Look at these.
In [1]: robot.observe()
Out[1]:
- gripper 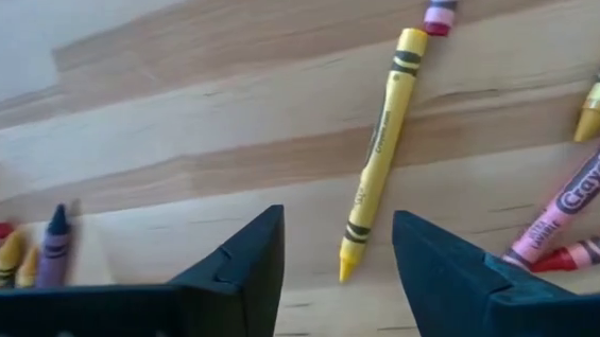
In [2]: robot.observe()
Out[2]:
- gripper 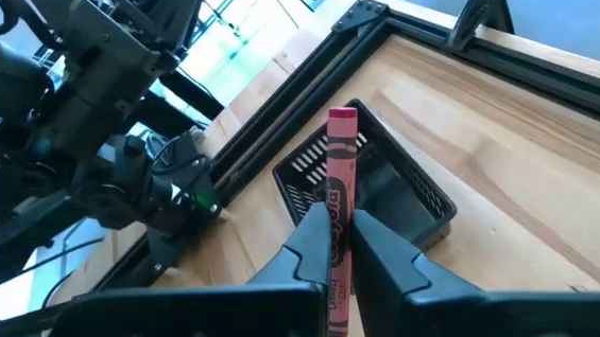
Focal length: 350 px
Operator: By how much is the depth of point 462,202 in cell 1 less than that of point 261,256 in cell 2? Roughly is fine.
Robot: 26 centimeters
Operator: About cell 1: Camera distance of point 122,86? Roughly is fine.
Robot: about 14 centimeters
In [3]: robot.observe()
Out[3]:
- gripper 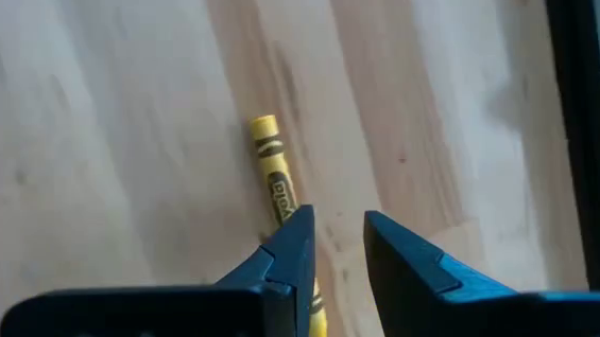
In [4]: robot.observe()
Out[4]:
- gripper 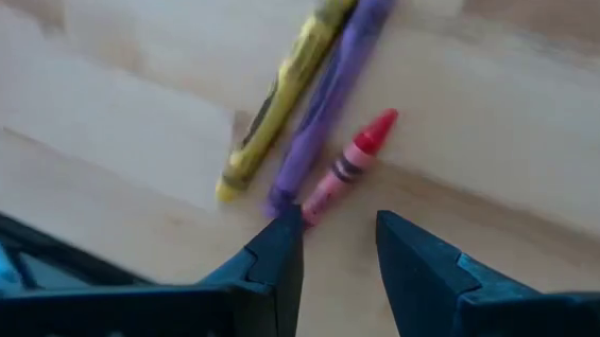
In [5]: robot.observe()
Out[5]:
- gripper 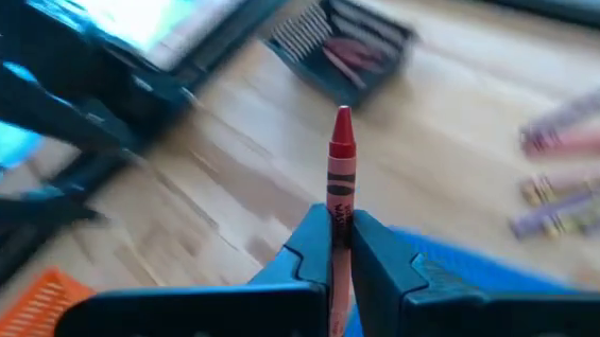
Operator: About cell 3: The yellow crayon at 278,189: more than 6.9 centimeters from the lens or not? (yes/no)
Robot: yes
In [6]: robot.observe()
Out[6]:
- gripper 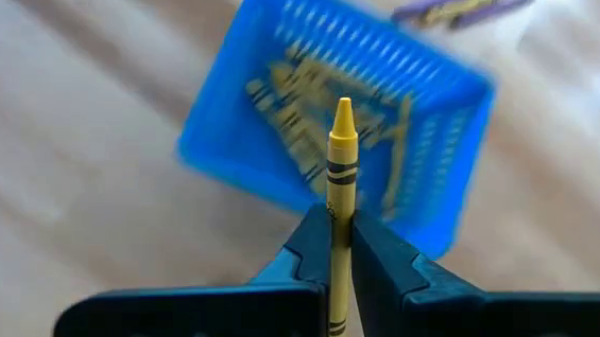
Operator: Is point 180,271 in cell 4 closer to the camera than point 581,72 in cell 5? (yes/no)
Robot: yes
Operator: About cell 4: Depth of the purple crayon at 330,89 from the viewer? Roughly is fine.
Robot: about 9 centimeters
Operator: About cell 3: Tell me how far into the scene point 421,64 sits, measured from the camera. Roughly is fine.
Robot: about 13 centimeters
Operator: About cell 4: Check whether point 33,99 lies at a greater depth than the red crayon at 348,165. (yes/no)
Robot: yes
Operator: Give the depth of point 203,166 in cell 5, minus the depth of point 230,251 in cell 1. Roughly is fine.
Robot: 35 centimeters
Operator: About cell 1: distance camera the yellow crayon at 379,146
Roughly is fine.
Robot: about 12 centimeters
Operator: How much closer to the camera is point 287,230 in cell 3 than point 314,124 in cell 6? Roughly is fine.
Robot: 14 centimeters
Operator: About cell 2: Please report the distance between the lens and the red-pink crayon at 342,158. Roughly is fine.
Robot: about 10 centimeters
